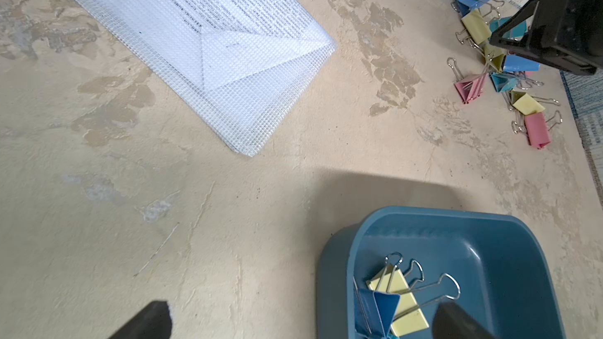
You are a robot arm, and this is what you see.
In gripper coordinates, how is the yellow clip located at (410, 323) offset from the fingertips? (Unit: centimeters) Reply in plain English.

Go 8.9 centimetres right, 14.0 centimetres down and 9.1 centimetres forward.

